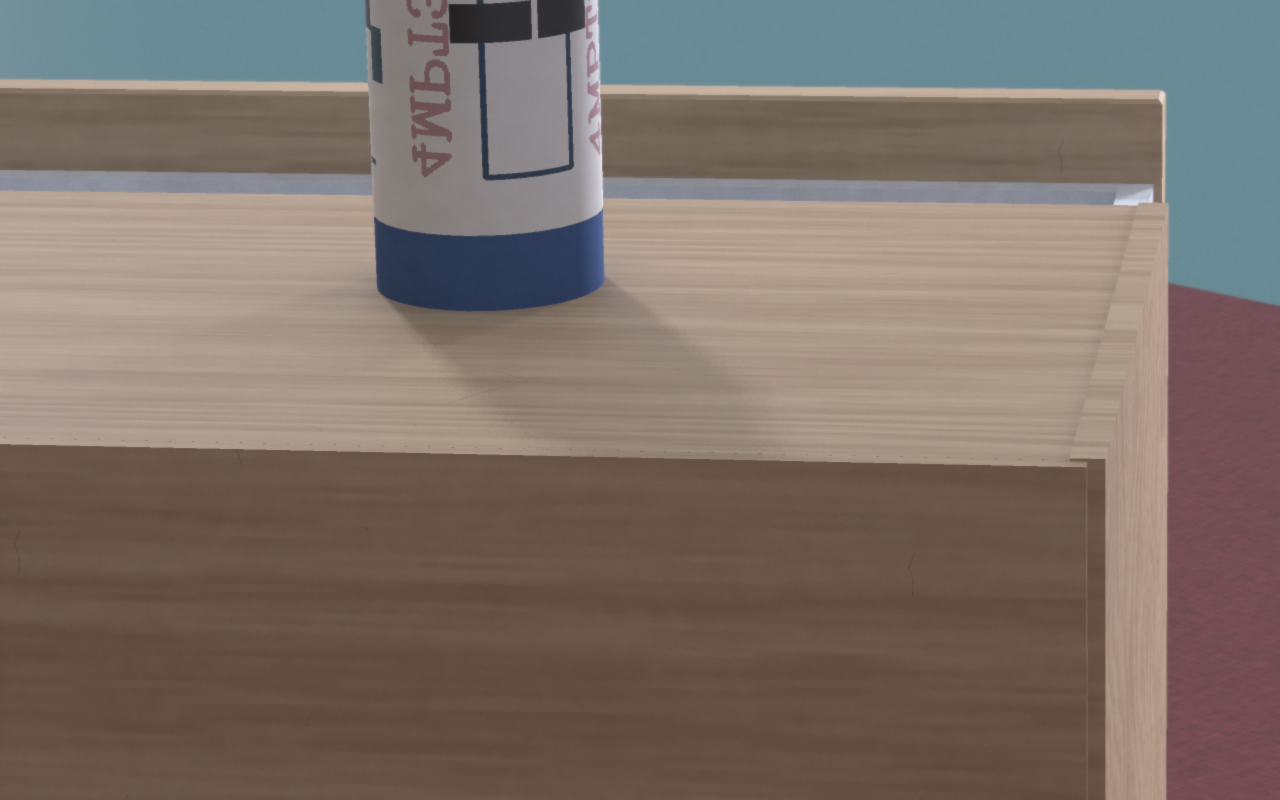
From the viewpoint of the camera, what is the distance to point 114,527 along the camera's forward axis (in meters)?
0.876

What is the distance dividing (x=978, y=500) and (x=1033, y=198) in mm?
325

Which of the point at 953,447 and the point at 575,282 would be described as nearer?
the point at 953,447

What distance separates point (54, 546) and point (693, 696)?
0.117 metres

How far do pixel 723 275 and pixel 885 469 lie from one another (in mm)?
136

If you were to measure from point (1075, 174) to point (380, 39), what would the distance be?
0.267 meters

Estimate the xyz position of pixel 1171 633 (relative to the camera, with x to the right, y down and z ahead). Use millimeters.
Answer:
(554, 243, 5167)

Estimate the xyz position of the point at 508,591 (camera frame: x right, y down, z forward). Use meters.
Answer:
(-0.023, 0.033, 0.867)

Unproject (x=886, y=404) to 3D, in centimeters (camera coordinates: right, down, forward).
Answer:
(4.4, 0.1, 88.5)

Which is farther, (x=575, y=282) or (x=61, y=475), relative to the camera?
(x=575, y=282)

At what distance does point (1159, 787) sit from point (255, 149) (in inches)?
11.68

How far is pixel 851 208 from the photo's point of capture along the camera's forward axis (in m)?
1.030

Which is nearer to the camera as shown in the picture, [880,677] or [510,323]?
[880,677]

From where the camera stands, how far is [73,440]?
2.874 ft

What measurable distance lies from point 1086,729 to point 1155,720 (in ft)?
0.526

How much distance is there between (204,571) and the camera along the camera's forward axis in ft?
2.871

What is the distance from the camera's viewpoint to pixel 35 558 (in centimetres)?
88.0

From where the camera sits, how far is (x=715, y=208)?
1.033 m

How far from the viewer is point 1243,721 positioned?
4.899m

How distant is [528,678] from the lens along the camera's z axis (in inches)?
34.29

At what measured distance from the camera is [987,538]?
851mm
